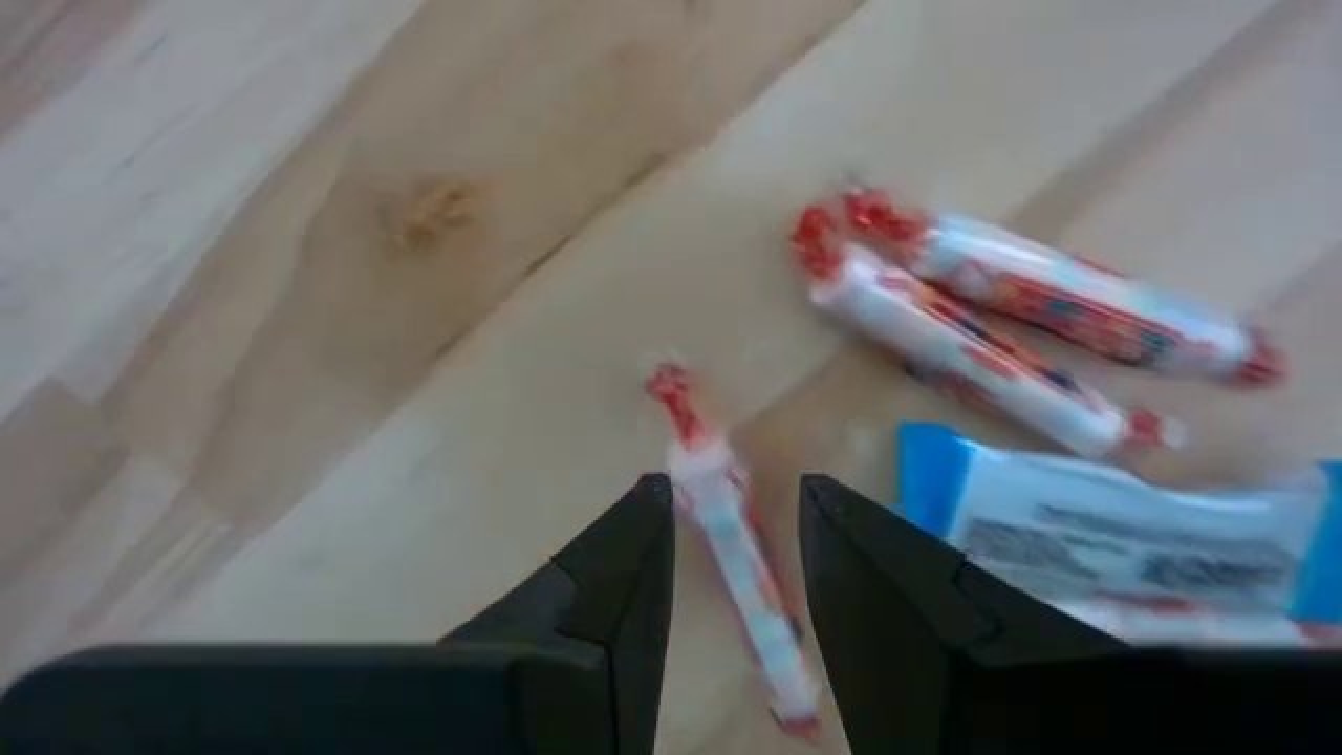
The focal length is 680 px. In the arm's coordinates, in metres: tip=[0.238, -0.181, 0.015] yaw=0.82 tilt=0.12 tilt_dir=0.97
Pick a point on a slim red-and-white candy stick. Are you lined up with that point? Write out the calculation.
Slim red-and-white candy stick: pixel (709, 479)
Going straight down, the gripper lands at: (722, 461)
Offset right in the image ≈ -0.002 m
Offset up in the image ≈ -0.003 m
Image right, in the arm's axes = (cos(yaw), sin(yaw)) = (cos(0.82), sin(0.82)) = (0.682, 0.731)
Image up, in the arm's axes = (-sin(yaw), cos(yaw)) = (-0.731, 0.682)
Move = offset right × image right + offset up × image up = -0.002 × (0.682, 0.731) + (-0.003) × (-0.731, 0.682) = (0.001, -0.004) m
New position = tip + move = (0.238, -0.181) + (0.001, -0.004) = (0.239, -0.185) m
Distance to move = √(0.001² + (-0.004)²) = 0.004 m
Lined up (within 0.02 m)? 0.004 < 0.02, so yes
